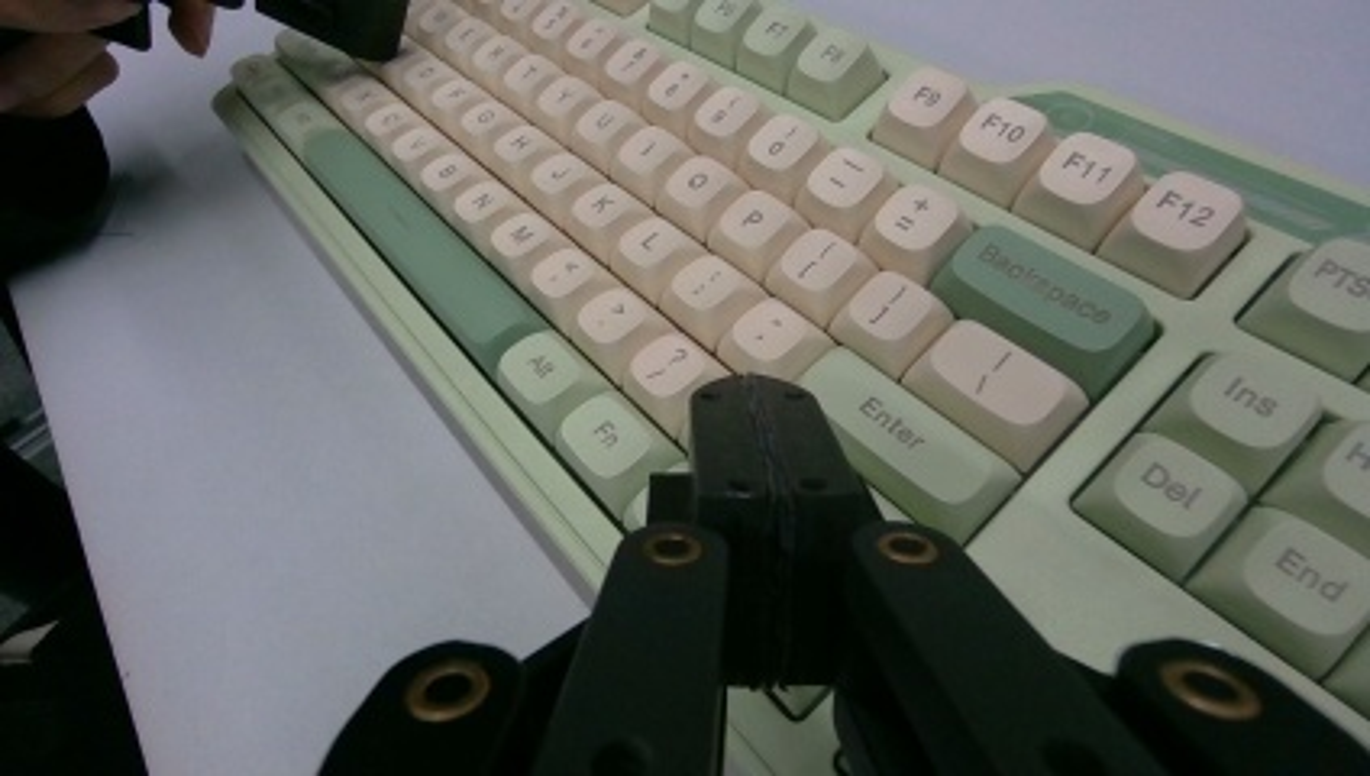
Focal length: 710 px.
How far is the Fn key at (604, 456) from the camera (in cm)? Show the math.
True size ≈ 1.6 cm
Edges: (582, 479), (641, 419)
Size in pixels = sqrt((641 - 582)^2 + (479 - 419)^2) = 84 px
Distance = focal length * true size / size in pixels = 710 * 1.6 / 84 = 13.5 cm
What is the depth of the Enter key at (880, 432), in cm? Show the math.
True size ≈ 4.0 cm
Edges: (802, 376), (991, 512)
Size in pixels = sqrt((991 - 802)^2 + (512 - 376)^2) = 233 px
Distance = focal length * true size / size in pixels = 710 * 4.0 / 233 = 12.2 cm
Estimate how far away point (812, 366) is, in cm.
13.3
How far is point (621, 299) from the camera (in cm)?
15.3
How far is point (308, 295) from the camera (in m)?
0.220
